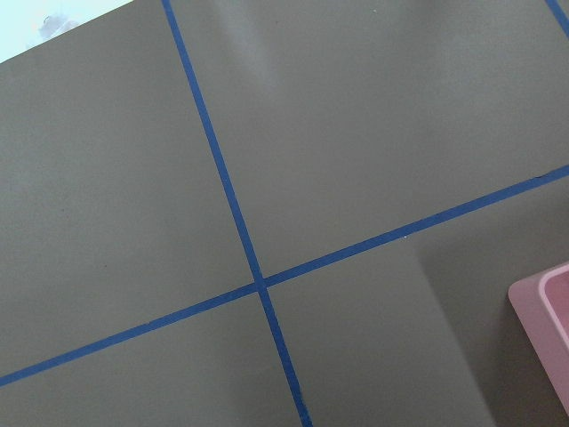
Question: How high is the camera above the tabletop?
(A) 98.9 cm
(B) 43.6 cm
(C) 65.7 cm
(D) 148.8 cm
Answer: B

